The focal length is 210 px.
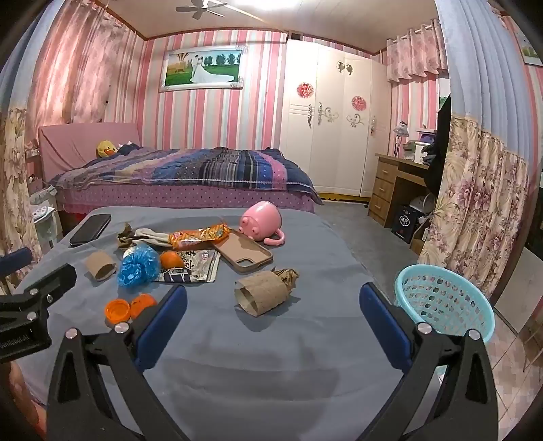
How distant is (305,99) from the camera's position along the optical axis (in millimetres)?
2249

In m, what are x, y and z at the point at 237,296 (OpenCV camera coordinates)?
(-0.049, 0.103, 0.275)

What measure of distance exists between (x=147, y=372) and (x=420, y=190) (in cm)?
232.2

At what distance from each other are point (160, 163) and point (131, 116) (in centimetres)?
220.7

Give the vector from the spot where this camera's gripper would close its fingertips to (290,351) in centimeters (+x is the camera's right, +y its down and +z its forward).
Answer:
(2.0, 11.3, 7.8)

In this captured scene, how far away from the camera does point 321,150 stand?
2515mm

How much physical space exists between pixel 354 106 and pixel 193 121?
2318 mm

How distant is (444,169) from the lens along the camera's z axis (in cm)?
59.5

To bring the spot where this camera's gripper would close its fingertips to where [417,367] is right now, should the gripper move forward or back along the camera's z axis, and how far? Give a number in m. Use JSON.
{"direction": "back", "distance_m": 0.089}

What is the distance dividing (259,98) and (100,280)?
313.0 cm

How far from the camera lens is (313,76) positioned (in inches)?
84.11

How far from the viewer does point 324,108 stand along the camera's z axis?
7.566 ft

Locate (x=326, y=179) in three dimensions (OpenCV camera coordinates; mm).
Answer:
(718, -564, 2671)

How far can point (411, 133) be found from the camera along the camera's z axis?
6.751 ft

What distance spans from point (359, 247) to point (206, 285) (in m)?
1.50

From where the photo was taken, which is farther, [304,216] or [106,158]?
[106,158]

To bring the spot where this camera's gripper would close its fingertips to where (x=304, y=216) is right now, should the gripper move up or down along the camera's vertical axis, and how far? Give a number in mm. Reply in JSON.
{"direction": "up", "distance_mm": 53}

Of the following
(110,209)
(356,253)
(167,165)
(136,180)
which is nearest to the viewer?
(110,209)

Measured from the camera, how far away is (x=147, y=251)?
287 millimetres

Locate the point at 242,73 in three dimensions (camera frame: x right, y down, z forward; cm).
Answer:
(-44.0, -221.8, 251.4)

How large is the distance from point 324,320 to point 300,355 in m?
0.07

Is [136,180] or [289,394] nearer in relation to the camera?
[289,394]

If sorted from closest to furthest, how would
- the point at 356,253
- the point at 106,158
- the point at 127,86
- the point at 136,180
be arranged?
1. the point at 136,180
2. the point at 356,253
3. the point at 106,158
4. the point at 127,86

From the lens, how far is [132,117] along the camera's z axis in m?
2.51

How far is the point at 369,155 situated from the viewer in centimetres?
257.1

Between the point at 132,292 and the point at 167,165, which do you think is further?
the point at 167,165

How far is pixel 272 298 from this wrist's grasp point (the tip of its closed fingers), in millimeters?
143
